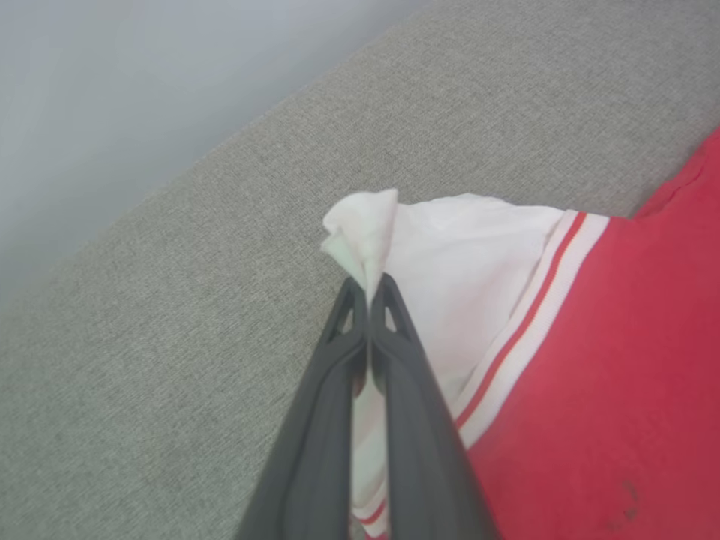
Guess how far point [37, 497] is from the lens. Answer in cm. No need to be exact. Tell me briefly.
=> The estimated depth of point [37, 497] from the camera is 17 cm.
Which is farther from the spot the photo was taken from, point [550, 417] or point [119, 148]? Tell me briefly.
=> Between point [550, 417] and point [119, 148], the more distant from the lens is point [119, 148].
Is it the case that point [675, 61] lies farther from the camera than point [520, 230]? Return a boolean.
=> true
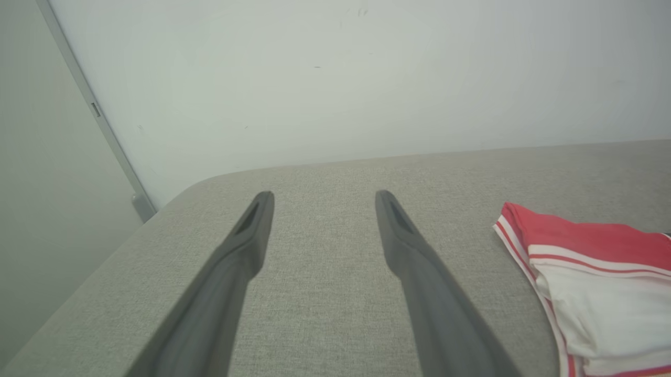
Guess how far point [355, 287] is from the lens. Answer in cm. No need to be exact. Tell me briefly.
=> The estimated depth of point [355, 287] from the camera is 23 cm.
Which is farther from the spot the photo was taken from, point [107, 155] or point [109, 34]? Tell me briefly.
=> Between point [107, 155] and point [109, 34], the more distant from the lens is point [107, 155].
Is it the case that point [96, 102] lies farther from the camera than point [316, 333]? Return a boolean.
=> true
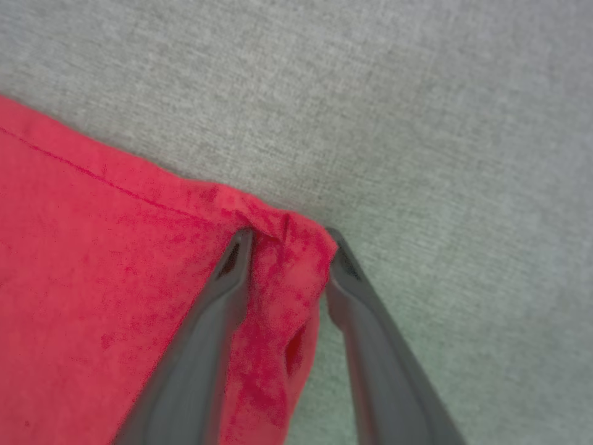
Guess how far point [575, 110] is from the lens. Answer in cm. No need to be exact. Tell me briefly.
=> The estimated depth of point [575, 110] from the camera is 10 cm.
